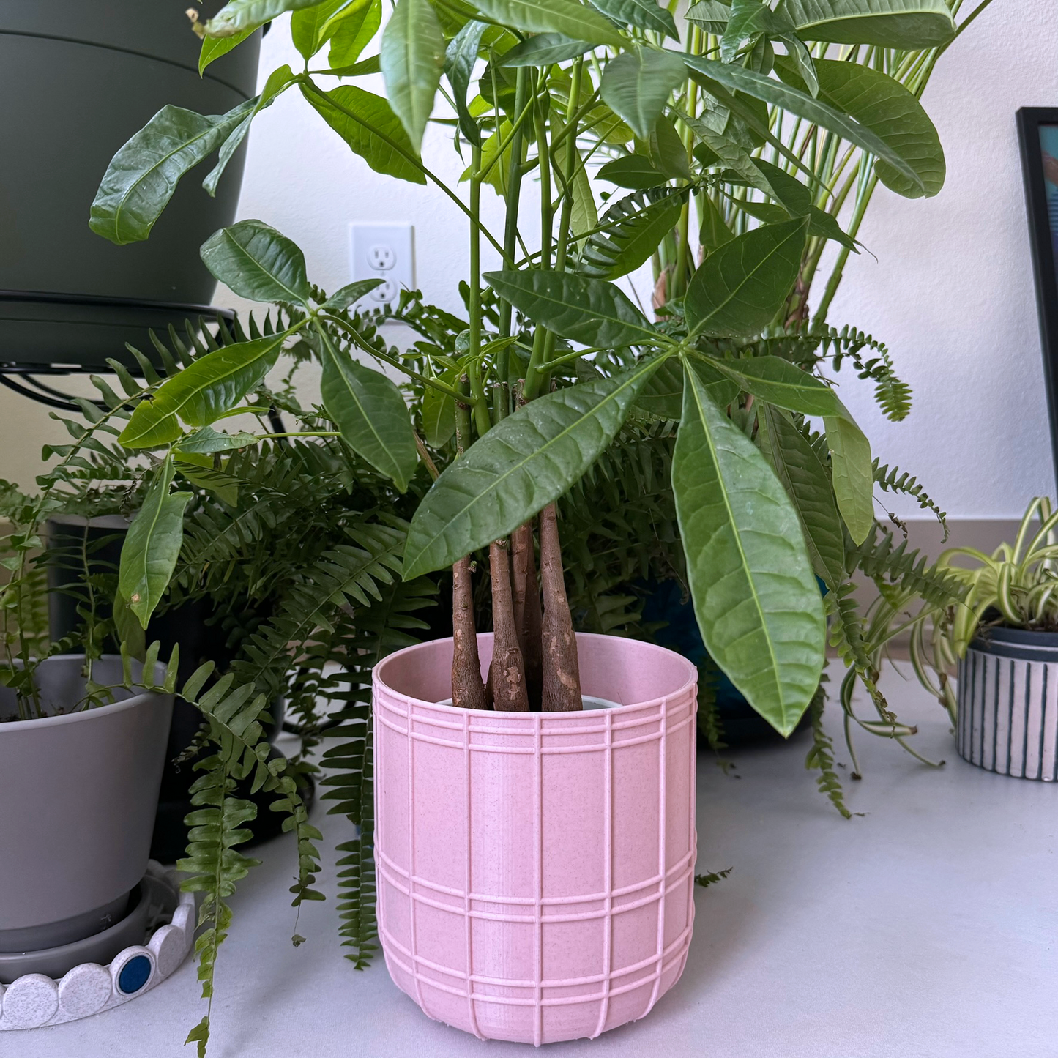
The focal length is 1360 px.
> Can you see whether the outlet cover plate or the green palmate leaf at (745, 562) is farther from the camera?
the outlet cover plate
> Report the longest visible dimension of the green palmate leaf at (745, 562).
6.1 in
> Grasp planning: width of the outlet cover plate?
2.6 in
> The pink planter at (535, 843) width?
6.3 in
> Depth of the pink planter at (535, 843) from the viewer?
26.4 in
